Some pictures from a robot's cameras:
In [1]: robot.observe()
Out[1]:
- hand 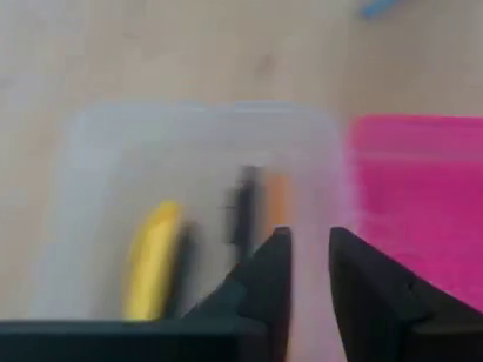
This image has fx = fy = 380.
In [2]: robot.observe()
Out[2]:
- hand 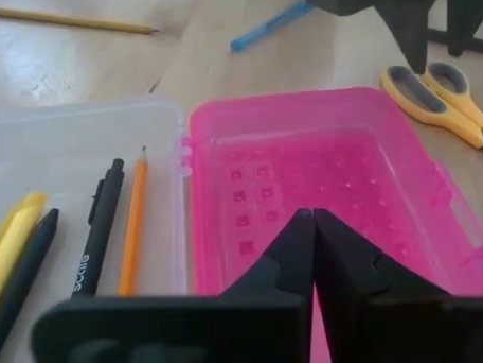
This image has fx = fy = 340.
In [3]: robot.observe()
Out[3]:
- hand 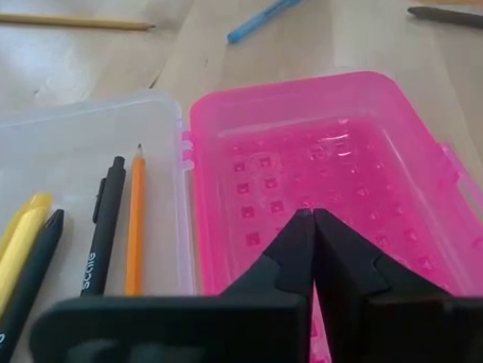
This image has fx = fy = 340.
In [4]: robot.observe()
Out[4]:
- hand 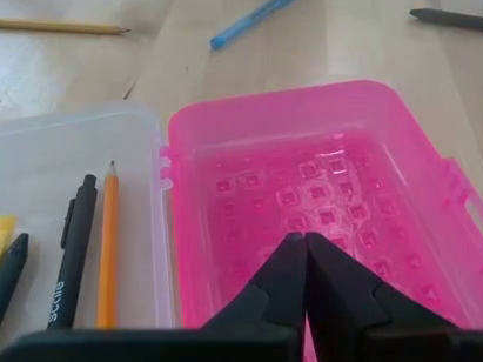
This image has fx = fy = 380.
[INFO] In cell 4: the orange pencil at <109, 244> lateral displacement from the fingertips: Left by 9.1 cm
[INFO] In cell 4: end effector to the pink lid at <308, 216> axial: 9.1 cm
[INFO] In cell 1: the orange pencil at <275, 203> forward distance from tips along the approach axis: 9.2 cm
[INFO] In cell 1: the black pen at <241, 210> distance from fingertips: 9.1 cm
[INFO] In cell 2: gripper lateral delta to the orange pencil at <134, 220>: Left by 9.3 cm
